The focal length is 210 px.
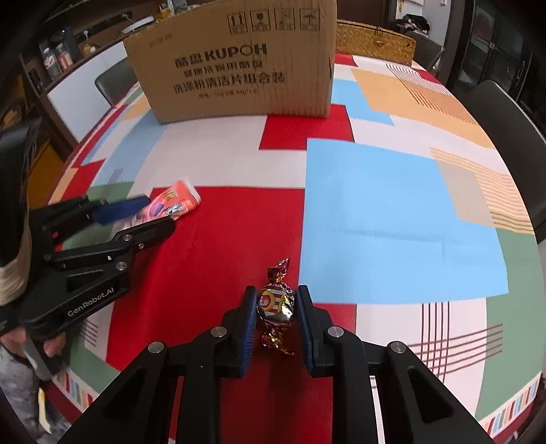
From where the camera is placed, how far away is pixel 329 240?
146 mm

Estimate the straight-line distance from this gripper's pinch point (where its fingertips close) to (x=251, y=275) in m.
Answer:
0.023

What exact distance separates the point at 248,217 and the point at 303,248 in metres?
0.049

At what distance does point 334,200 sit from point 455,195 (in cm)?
14.1

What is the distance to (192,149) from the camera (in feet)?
0.676

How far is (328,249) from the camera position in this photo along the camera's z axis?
0.144m

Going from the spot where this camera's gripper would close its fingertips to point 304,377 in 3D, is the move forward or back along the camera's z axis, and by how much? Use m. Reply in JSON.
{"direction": "back", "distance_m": 0.022}

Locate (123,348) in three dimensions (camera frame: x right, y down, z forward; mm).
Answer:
(-123, 91, 118)

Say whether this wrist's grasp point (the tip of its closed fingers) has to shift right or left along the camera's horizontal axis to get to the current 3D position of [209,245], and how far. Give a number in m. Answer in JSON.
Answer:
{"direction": "left", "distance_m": 0.051}

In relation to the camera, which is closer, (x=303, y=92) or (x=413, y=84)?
(x=303, y=92)

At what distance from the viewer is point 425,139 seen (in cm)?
19.5

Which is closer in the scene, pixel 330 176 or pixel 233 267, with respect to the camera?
pixel 233 267

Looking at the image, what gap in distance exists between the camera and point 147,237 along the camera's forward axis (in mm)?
134

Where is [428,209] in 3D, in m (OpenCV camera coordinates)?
(0.136, -0.023, 0.152)

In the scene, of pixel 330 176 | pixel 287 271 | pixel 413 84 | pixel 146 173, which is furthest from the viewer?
pixel 413 84

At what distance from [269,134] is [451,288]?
224 mm

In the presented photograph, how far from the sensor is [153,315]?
0.130 m

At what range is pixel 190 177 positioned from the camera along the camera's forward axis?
18.6 centimetres

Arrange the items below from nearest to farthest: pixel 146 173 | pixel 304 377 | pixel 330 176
pixel 304 377
pixel 330 176
pixel 146 173

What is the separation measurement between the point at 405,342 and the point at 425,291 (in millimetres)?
40

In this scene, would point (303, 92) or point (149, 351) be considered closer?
point (149, 351)

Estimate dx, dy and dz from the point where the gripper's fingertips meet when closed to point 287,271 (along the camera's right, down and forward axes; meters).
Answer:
(0.006, -0.012, 0.010)

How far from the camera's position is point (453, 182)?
163mm

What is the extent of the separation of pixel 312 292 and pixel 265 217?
6.5 cm

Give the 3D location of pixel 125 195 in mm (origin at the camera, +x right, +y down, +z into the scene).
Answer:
(-168, -44, 188)

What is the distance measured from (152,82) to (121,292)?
0.795ft

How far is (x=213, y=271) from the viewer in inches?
5.63
